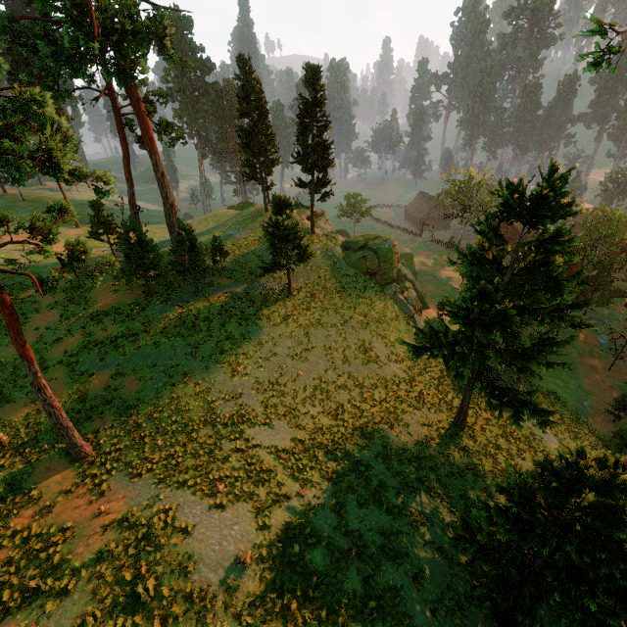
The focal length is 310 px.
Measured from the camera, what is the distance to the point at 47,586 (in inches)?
369

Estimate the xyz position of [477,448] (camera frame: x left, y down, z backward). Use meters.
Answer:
(-10.72, 8.80, -20.48)

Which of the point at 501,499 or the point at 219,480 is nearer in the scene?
the point at 219,480

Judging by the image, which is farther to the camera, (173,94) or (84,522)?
(173,94)

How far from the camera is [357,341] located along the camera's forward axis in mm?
27781

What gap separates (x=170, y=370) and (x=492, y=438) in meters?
22.3

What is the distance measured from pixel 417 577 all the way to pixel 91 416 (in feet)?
59.7

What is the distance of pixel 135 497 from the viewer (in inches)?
505

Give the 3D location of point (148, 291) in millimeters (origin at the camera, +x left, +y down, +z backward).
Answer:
(13246, -1769, -25156)

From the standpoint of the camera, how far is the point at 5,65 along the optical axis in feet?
27.9

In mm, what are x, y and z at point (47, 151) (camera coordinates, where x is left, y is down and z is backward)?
(7570, -4614, -8922)

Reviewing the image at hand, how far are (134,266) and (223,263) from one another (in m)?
11.2

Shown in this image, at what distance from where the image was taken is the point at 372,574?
11023 mm

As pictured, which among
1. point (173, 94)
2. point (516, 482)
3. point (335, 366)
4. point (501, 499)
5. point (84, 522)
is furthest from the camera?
point (173, 94)

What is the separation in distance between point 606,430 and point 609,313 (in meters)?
26.1

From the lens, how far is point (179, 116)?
2926 inches

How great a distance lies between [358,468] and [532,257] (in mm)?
14777

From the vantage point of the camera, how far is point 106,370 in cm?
2017

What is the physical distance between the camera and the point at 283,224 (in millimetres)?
25281

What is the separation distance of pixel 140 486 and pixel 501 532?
46.0 feet

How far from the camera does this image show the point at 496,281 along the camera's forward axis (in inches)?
588

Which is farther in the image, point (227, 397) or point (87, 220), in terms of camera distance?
point (87, 220)

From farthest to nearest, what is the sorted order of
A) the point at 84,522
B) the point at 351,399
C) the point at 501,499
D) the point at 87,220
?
the point at 87,220
the point at 351,399
the point at 501,499
the point at 84,522
